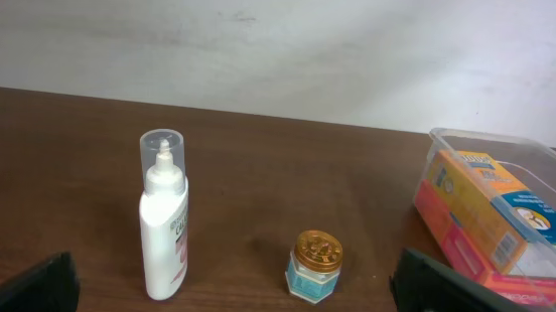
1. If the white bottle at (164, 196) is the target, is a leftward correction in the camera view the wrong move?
no
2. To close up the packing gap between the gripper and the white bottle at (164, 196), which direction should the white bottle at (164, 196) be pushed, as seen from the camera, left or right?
right
